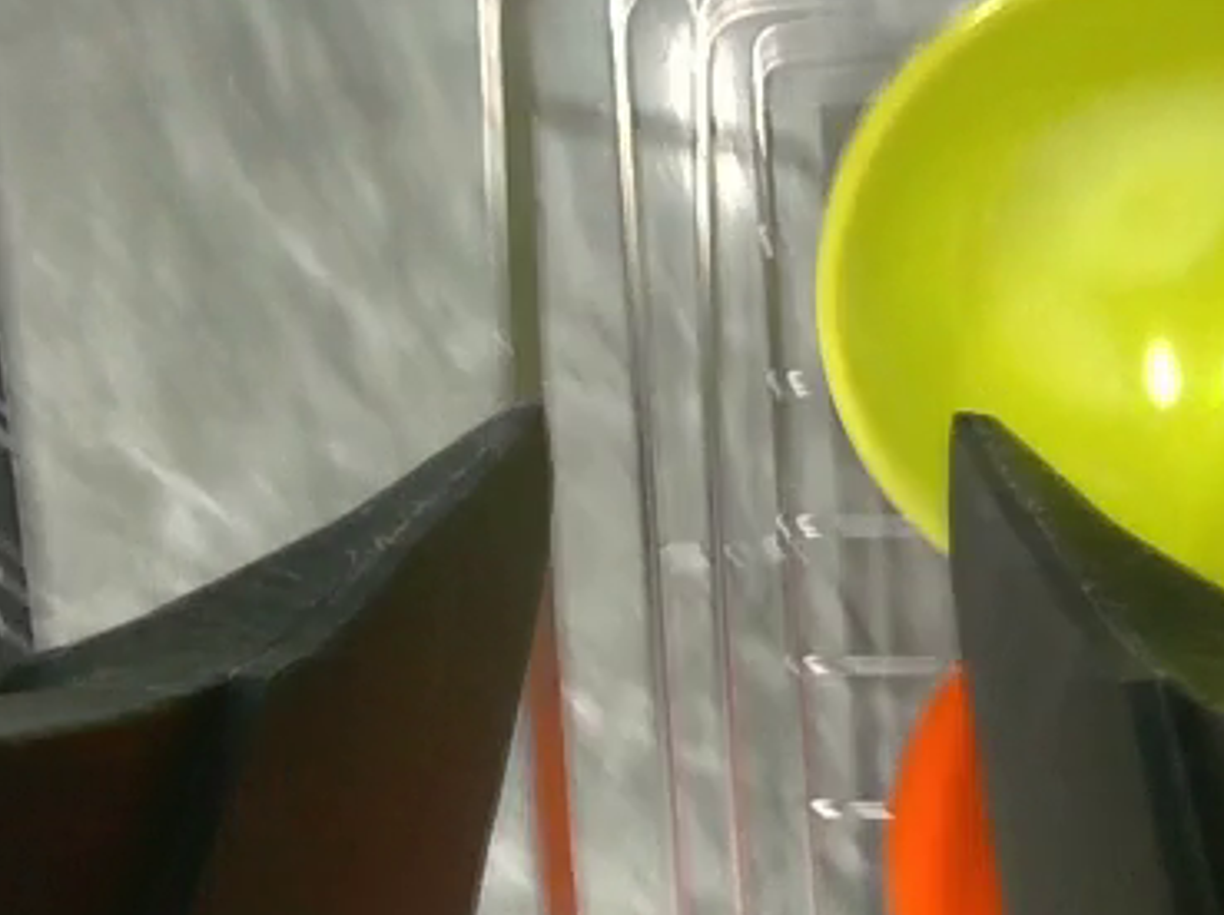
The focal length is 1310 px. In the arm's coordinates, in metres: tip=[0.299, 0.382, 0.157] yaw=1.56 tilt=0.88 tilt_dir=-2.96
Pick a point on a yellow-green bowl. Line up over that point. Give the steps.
Yellow-green bowl: at (1215, 213)
Going straight down, the gripper lands at: (846, 390)
Offset right in the picture ≈ 0.059 m
Offset up in the picture ≈ 0.029 m
Picture right, in the arm's axes = (cos(yaw), sin(yaw)) = (cos(1.56), sin(1.56)) = (0.011, 1.000)
Picture up, in the arm's axes = (-sin(yaw), cos(yaw)) = (-1.000, 0.011)
Move = offset right × picture right + offset up × picture up = 0.059 × (0.011, 1.000) + 0.029 × (-1.000, 0.011) = (-0.028, 0.059) m
Goal = tip + move = (0.299, 0.382) + (-0.028, 0.059) = (0.271, 0.441) m
Length of the move = √((-0.028)² + 0.059²) = 0.065 m
Lined up before the move (within 0.02 m)? 0.065 ≥ 0.02, so no
